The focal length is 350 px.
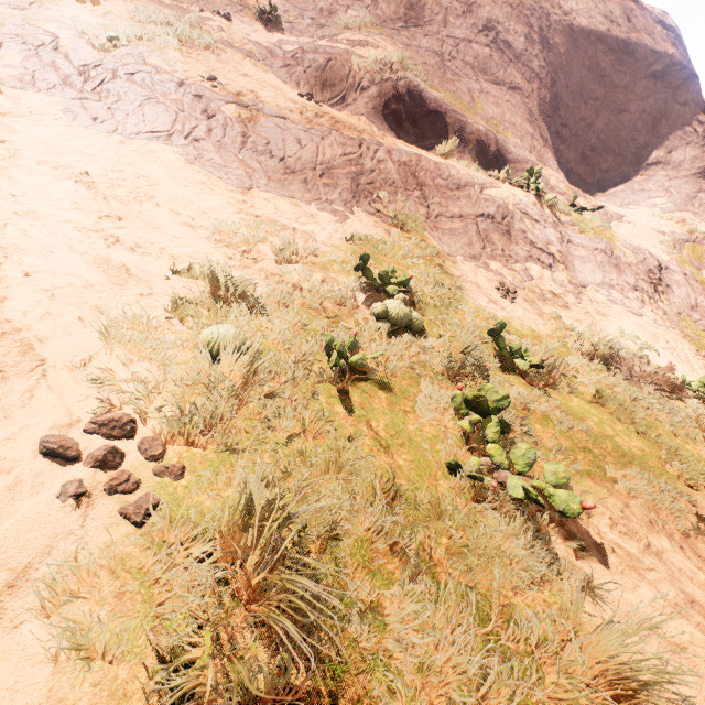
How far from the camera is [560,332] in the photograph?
5.52m

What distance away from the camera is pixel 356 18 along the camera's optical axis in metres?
10.6

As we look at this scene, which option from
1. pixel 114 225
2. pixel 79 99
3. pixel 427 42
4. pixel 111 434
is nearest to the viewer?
pixel 111 434

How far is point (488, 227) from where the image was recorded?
6.53 meters

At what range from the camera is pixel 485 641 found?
1440 mm

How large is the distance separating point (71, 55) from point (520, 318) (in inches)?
330

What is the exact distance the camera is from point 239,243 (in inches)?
164

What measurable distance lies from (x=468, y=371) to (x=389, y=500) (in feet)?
6.18

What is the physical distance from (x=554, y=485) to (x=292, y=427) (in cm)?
169

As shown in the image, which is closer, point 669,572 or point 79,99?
point 669,572

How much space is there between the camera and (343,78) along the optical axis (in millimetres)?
8188

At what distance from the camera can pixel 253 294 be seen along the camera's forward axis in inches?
124

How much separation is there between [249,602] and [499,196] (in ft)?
24.9

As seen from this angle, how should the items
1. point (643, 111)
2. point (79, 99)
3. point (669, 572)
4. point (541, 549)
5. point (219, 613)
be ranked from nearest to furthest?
1. point (219, 613)
2. point (541, 549)
3. point (669, 572)
4. point (79, 99)
5. point (643, 111)

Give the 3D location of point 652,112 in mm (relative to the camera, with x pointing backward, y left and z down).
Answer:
(-14242, -12128, -9680)

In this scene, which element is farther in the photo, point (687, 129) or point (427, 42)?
point (687, 129)

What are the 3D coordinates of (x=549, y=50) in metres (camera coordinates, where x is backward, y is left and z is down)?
(-12.48, -6.96, -10.70)

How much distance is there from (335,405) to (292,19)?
41.4 feet

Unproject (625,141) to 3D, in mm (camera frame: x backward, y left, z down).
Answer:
(-14062, -10876, -8416)

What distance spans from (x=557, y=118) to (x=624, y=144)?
12.1 ft

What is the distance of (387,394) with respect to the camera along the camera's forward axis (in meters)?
2.71

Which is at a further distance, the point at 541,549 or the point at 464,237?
the point at 464,237

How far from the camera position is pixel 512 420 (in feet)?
9.44
